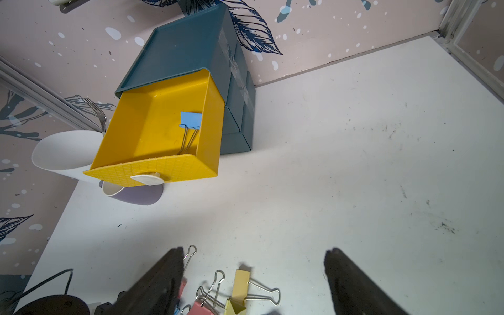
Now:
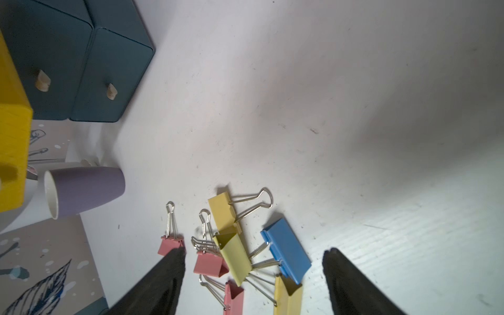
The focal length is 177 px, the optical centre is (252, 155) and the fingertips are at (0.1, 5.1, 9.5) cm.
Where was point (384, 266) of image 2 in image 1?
out of view
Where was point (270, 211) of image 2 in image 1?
[272, 308]
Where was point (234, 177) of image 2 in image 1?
[259, 265]
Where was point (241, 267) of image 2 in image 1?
out of view
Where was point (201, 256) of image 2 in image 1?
[197, 307]
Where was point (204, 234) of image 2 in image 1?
[210, 290]
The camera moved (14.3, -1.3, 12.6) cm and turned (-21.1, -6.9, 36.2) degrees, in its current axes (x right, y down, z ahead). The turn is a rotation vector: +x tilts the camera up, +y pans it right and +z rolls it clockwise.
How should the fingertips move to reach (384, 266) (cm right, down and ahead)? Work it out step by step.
Match in image 1: out of view, so can't triangulate
Depth ≈ 14.4 cm
Right of the camera ≈ 10.8 cm
Down from the camera ≈ 8.4 cm
Offset = (right, down, depth) - fingertips = (10.8, 8.4, 14.4) - (0.1, 5.1, 9.5) = (10.7, 3.3, 4.9) cm
Is that point where the fingertips would close? no
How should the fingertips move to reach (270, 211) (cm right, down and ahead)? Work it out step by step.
Match in image 1: (272, 308)
Lens distortion: small, but non-square pixels can throw off triangulation
Depth ≈ 19.7 cm
Right of the camera ≈ 2.0 cm
Down from the camera ≈ 5.8 cm
Offset = (right, down, depth) - fingertips = (2.0, 5.8, 19.7) - (0.1, 5.1, 9.5) = (1.9, 0.7, 10.2) cm
Is that point where the fingertips would close? no
